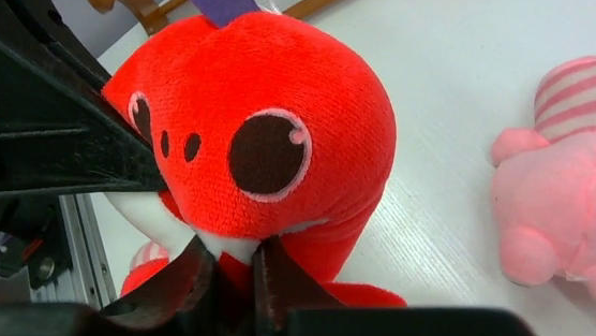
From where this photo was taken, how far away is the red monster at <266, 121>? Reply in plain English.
The estimated depth of the red monster at <266, 121> from the camera is 11.4 cm.
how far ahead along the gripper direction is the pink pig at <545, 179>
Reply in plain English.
The forward distance from the fingertips along the gripper's pointing direction to the pink pig at <545, 179> is 9.4 cm.
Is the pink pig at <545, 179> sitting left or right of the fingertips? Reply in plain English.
To bring the tool in line with the pink pig at <545, 179>, nudge it right.
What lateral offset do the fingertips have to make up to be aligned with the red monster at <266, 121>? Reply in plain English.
The left/right gap between the gripper fingers and the red monster at <266, 121> measures 0.8 cm to the right.
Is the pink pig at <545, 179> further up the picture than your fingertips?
Yes.
